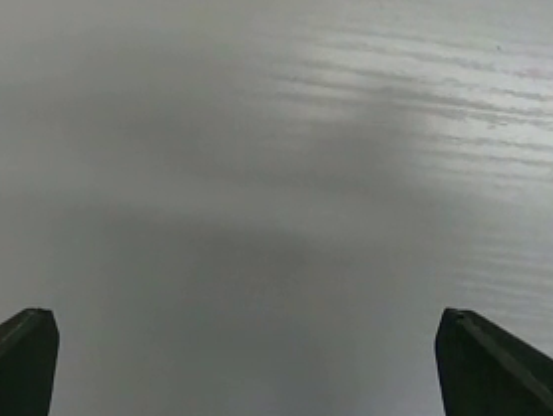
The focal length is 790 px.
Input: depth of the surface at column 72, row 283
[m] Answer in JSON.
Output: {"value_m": 0.260}
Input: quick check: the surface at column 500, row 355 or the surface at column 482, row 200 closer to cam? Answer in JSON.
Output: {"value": "surface at column 500, row 355"}
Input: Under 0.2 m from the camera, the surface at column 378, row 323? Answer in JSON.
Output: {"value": false}
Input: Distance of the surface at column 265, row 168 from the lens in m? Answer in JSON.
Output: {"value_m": 0.248}
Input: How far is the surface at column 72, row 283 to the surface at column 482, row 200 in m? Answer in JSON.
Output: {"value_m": 0.135}
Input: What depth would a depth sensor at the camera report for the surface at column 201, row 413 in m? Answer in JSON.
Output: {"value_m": 0.259}
